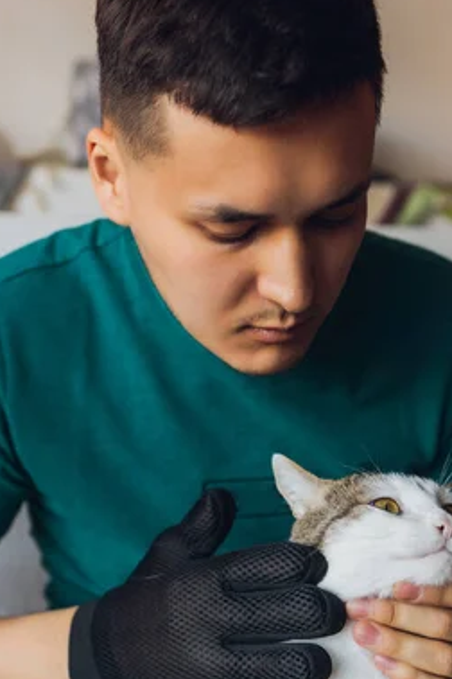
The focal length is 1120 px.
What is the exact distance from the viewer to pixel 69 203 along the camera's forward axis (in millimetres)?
1882

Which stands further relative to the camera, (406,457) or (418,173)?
(418,173)

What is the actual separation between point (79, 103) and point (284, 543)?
2.30 metres

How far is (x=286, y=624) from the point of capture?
0.77 meters

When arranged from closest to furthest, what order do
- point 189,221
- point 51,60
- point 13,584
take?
1. point 189,221
2. point 13,584
3. point 51,60

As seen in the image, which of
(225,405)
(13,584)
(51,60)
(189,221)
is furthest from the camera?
(51,60)

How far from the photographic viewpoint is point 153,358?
98cm

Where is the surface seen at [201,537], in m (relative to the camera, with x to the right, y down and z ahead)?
(-0.02, 0.15, 0.84)

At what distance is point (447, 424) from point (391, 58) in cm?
253

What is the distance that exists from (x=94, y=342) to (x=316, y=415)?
210 mm

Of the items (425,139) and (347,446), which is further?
(425,139)

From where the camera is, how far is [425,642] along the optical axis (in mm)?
808

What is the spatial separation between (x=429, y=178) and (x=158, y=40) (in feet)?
9.03

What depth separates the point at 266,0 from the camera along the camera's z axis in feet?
2.47

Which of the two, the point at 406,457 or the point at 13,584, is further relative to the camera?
the point at 13,584

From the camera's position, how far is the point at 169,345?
985 millimetres

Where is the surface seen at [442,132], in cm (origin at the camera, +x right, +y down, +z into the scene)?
(66, -63, 345)

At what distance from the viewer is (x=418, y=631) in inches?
31.8

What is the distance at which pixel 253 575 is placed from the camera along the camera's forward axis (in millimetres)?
787

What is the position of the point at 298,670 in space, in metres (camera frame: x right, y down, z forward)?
(0.05, 0.23, 0.76)

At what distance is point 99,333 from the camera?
100cm

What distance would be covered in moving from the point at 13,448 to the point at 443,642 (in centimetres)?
41

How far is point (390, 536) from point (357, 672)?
101 millimetres
